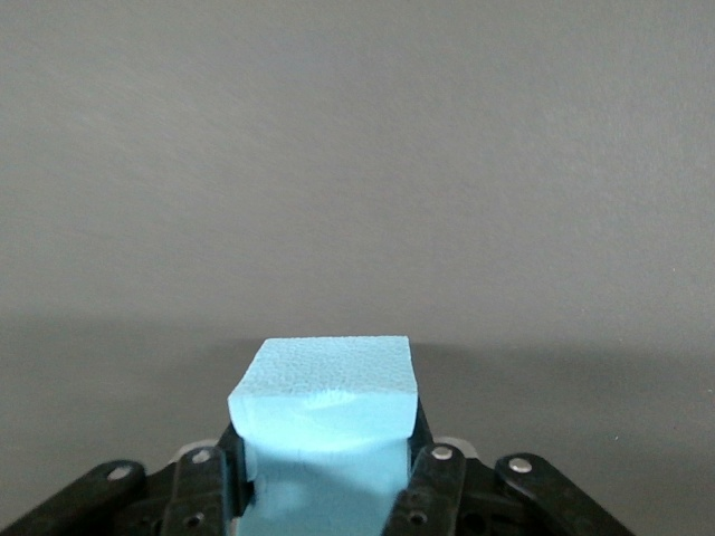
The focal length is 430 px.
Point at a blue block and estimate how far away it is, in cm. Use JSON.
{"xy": [324, 407], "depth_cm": 12.6}
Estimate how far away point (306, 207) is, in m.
0.21
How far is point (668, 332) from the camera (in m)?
0.21
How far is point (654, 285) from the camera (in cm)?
21.0
